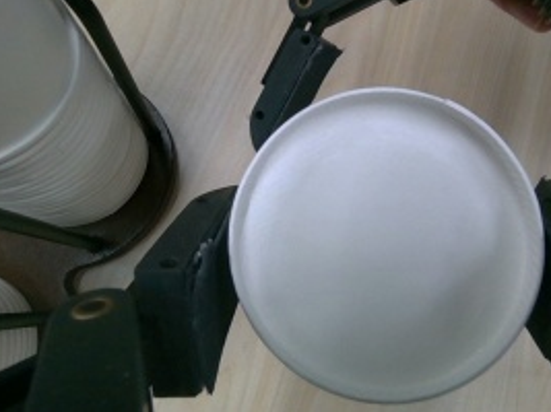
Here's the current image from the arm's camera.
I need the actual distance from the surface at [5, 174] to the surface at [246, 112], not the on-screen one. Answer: 14.1 centimetres
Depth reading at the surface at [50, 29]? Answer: 13.8 centimetres
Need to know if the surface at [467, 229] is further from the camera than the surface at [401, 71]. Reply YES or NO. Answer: NO
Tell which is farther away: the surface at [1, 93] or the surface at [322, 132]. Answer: the surface at [1, 93]
